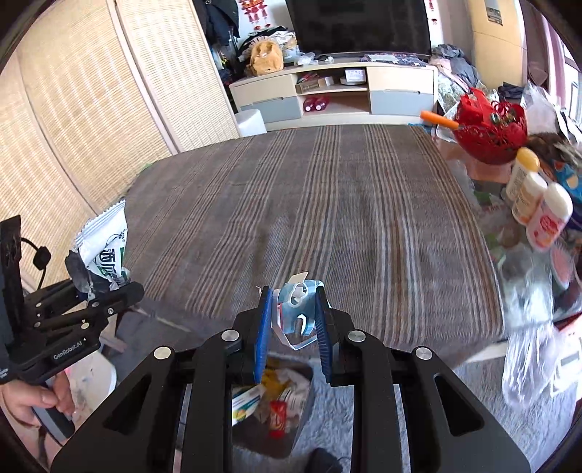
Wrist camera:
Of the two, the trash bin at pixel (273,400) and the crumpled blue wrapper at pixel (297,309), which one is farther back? My answer is the trash bin.
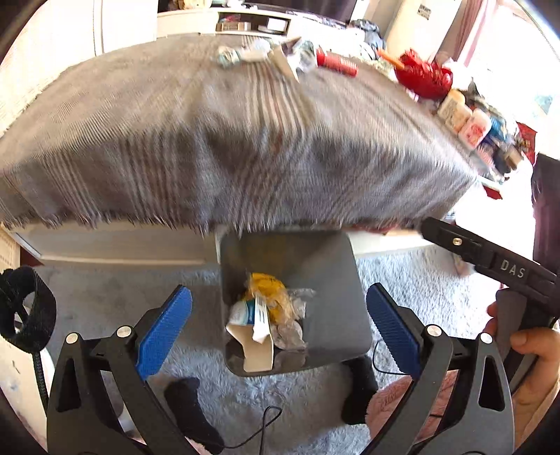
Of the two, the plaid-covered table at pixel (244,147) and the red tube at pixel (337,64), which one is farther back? My answer is the red tube.
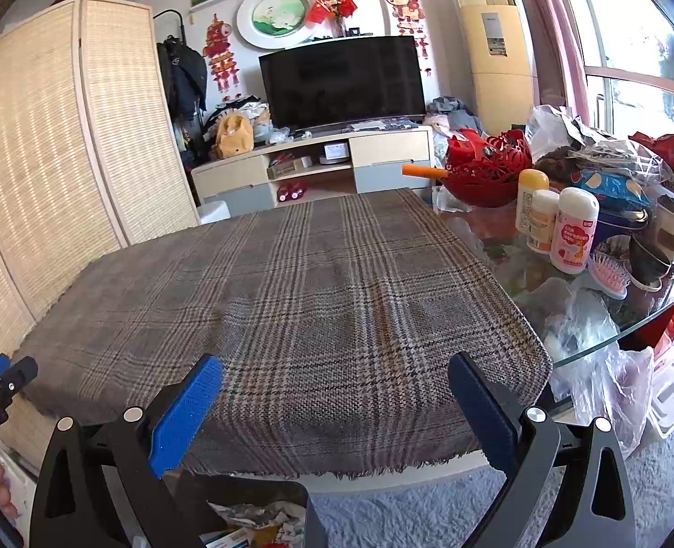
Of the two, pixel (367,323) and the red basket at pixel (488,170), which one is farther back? My answer is the red basket at pixel (488,170).
